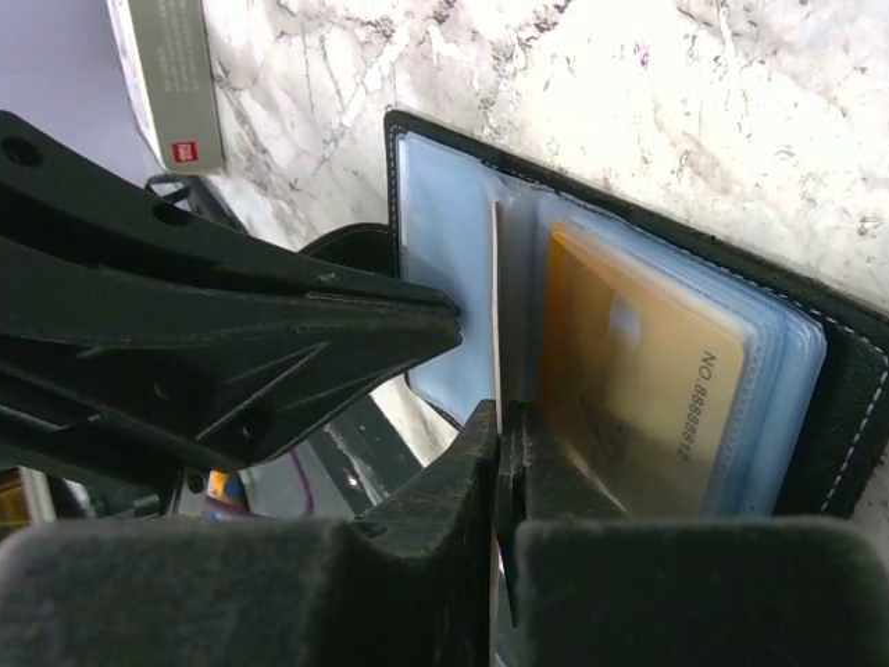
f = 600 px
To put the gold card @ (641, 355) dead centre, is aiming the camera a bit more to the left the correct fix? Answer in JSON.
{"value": "no"}
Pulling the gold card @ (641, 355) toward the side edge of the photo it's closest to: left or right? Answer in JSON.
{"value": "right"}
